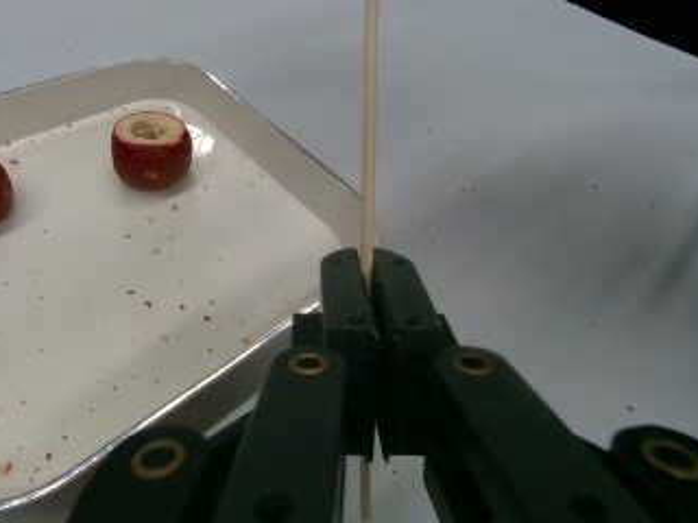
The depth of the spot at (498, 83) is 28.8 cm.
Out of the tray at (73, 327) and the spot at (640, 153), closest to the camera is the tray at (73, 327).
The distance from the camera to the spot at (369, 373) is 7.8 cm.
